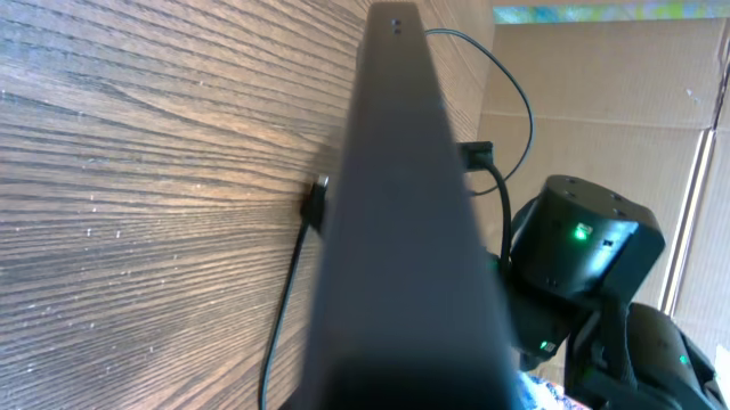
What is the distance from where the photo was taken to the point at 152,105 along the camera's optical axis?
17.7 cm

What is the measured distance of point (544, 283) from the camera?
0.226 meters

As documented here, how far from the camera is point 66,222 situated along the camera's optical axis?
6.04 inches

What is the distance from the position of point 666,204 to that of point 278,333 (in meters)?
0.827

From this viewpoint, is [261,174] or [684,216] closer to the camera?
[261,174]

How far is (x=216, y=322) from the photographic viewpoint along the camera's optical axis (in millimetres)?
239

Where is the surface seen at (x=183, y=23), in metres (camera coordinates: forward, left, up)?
(0.184, 0.092, 0.092)

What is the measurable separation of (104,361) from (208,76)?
0.506 feet

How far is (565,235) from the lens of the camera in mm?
211

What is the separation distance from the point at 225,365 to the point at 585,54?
92.1cm

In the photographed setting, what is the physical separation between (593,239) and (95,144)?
0.827 ft

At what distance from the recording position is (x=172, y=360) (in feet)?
0.700

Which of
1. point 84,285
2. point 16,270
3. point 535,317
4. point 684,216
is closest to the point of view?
point 16,270

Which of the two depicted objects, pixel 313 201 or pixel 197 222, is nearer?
pixel 197 222

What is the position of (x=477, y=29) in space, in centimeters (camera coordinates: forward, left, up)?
(72.7, -22.0, 35.0)

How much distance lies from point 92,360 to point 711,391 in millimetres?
336

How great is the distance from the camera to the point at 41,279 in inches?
5.87

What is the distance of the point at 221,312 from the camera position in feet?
0.794

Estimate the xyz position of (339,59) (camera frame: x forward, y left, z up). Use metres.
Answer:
(0.313, 0.022, 0.124)

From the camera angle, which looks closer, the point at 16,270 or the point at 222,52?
the point at 16,270

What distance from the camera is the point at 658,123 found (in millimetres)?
753

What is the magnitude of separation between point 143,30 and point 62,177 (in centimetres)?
7.4

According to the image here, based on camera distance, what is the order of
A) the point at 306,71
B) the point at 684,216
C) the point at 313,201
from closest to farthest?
the point at 306,71 < the point at 313,201 < the point at 684,216
